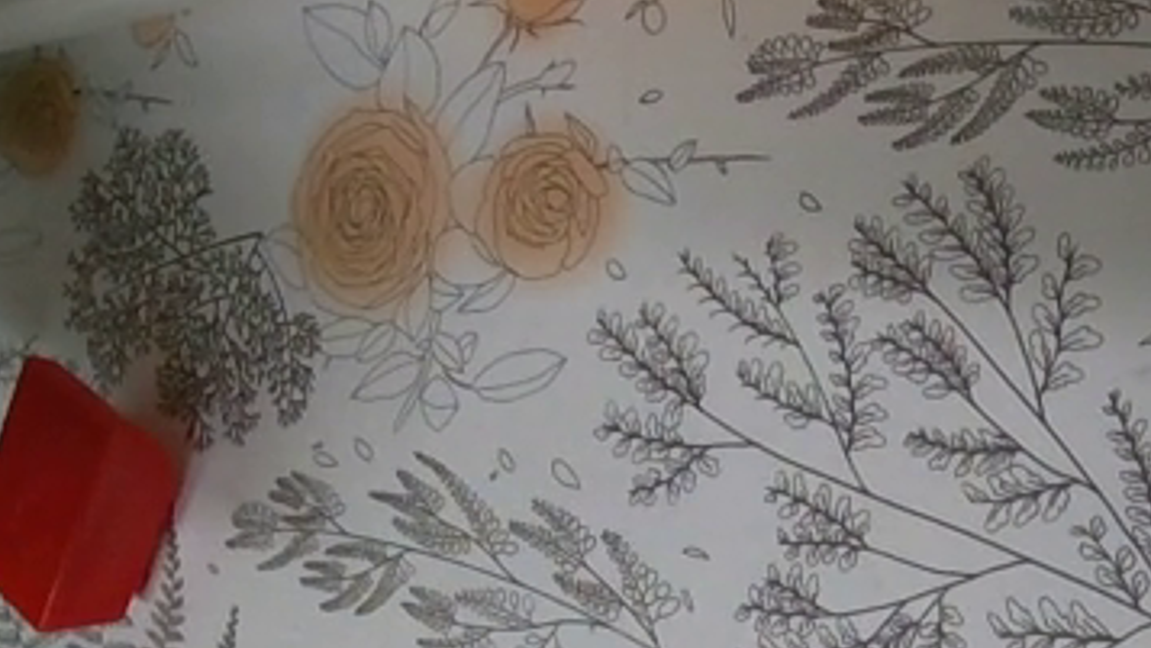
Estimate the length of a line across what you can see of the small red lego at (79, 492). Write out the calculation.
Real size ≈ 4.8 cm
Edge pixels: (33, 628), (109, 408)
Apparent size = √((109 - 33)² + (628 - 408)²) = 233 px
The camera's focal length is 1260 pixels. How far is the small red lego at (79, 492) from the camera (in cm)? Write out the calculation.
Distance = focal length · real size / apparent size = 1260 · 4.8 / 233 = 26.0 cm
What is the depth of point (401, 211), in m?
0.240
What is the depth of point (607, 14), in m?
0.219
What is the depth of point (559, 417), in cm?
22.4
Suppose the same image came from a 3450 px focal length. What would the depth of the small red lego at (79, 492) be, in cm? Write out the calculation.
Distance = focal length · real size / apparent size = 3450 · 4.8 / 233 = 71.1 cm
